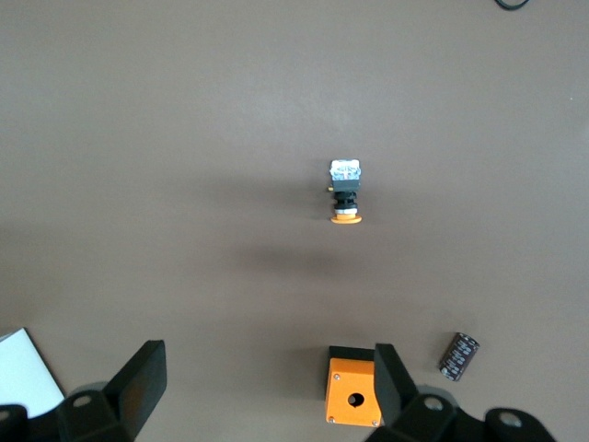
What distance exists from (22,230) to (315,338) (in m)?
0.440

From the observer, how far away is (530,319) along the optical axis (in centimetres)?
50.1

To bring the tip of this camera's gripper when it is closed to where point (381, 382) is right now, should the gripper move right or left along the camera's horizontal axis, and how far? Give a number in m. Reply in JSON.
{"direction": "right", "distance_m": 0.043}

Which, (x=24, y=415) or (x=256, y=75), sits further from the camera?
(x=256, y=75)

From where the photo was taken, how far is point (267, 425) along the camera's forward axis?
0.551m

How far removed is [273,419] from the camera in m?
0.548

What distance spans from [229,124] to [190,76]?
0.246ft

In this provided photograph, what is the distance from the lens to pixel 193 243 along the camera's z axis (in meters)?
0.491

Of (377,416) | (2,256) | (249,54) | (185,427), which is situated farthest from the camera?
(185,427)

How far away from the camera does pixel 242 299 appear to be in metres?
0.507

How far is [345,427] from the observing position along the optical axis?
548 millimetres

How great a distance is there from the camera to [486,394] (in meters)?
0.529

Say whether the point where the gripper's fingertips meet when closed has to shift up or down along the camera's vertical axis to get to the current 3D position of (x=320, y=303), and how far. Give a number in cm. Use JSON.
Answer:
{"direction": "down", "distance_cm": 5.5}

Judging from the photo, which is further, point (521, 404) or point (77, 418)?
point (521, 404)

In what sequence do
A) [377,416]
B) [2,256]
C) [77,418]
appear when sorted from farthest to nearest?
[2,256] → [377,416] → [77,418]

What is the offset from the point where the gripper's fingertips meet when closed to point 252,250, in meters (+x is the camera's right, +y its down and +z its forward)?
(-0.050, -0.022, 0.327)

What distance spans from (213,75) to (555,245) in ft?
1.653

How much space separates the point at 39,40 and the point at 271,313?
46.3 cm

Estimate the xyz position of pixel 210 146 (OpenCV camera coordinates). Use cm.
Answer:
(-11.2, -9.8, 46.2)

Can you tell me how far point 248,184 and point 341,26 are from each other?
22.6 cm

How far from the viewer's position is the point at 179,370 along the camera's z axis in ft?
1.752

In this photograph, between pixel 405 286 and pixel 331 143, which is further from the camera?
pixel 405 286

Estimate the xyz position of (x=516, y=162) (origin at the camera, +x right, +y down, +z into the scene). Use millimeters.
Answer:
(284, -77, 456)

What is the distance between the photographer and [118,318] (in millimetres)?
518

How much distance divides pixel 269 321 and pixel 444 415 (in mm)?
430

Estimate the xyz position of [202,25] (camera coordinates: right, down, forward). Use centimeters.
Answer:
(-11.5, -24.1, 43.1)

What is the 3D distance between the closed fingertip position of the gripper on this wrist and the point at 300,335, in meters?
0.368
